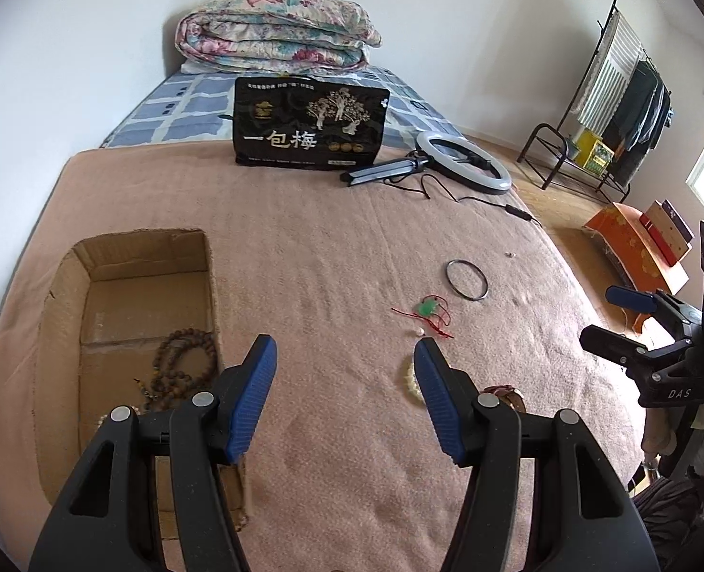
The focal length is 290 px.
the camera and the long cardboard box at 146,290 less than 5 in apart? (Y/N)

N

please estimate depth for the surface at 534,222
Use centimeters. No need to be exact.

Close to 56 cm.

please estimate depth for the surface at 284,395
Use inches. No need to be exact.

Its depth is about 10 in.

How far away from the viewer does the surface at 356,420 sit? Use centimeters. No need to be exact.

Roughly 25 cm.

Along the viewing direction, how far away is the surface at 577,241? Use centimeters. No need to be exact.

It's roughly 127 cm from the lens.

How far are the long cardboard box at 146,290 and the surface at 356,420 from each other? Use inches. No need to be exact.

Somewhere around 10 in.

